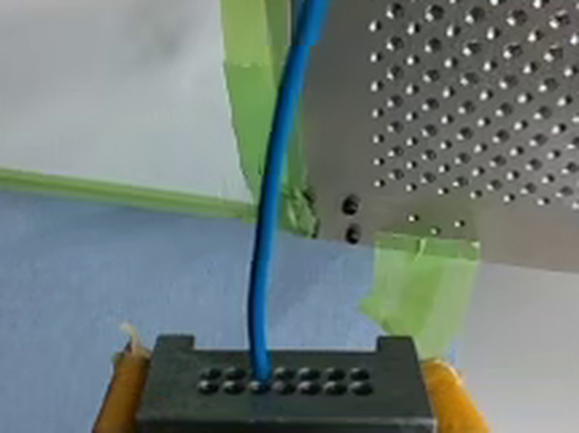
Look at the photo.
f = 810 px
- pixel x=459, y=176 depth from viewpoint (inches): 19.6
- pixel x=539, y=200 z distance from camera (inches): 19.7
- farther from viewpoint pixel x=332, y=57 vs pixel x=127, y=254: pixel x=127, y=254
